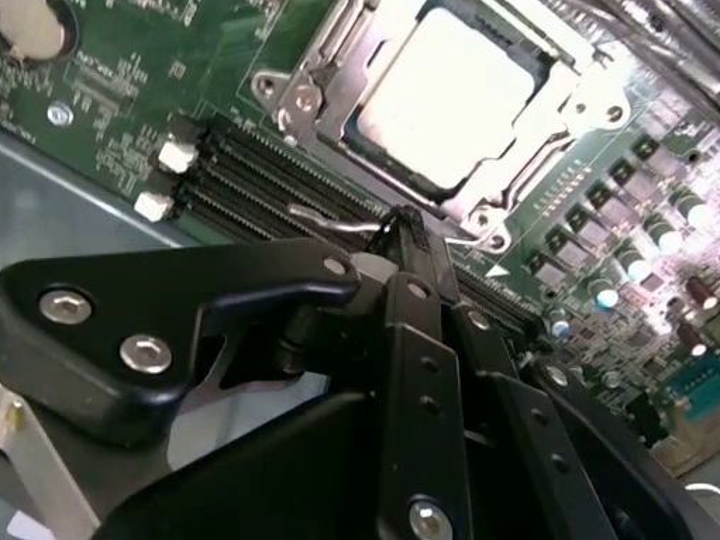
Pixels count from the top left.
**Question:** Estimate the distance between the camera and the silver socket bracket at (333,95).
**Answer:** 0.171 metres.

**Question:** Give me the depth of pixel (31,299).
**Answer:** 0.074 metres.

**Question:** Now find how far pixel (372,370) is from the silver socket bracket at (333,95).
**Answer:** 0.102 metres.

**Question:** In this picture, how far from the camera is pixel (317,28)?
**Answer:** 0.169 metres.

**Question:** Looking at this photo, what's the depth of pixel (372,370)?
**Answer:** 0.099 metres.

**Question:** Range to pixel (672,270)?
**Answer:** 0.204 metres.

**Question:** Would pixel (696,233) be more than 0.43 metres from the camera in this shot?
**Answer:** No.

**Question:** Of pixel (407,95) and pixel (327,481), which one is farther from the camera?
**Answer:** Pixel (407,95).

